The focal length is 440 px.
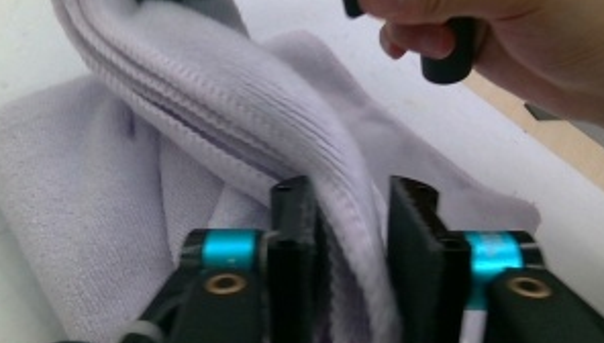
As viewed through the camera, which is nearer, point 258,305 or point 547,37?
point 258,305

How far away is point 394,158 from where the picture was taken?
0.804ft

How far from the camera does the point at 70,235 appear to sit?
0.139 meters

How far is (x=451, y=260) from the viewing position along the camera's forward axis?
73 millimetres

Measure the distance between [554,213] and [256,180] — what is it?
23.8cm

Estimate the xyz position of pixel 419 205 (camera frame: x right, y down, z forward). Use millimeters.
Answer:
(23, 7, 88)

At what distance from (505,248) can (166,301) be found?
0.196 feet

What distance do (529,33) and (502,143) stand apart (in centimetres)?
16.4

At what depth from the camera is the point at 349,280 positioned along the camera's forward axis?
9.2 cm

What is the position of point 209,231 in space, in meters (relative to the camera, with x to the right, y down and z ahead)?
(-0.018, 0.011, 0.084)

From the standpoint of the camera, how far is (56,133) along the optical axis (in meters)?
0.169

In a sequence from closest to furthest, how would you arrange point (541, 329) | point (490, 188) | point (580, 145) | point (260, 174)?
point (541, 329) → point (260, 174) → point (490, 188) → point (580, 145)

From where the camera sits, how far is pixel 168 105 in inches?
4.46

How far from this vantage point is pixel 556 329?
59mm

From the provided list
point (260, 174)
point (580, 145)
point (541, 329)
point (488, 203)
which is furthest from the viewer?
point (580, 145)

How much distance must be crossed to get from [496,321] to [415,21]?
0.415 ft

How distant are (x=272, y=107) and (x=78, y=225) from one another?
8.5cm

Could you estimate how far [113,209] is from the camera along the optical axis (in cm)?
15.3

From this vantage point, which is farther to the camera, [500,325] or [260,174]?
[260,174]

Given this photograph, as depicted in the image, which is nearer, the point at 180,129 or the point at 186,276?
the point at 186,276

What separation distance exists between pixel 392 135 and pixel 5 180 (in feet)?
0.622

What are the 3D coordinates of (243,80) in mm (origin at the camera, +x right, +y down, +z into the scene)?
(-13, -21, 102)

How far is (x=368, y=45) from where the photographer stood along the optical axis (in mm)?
339
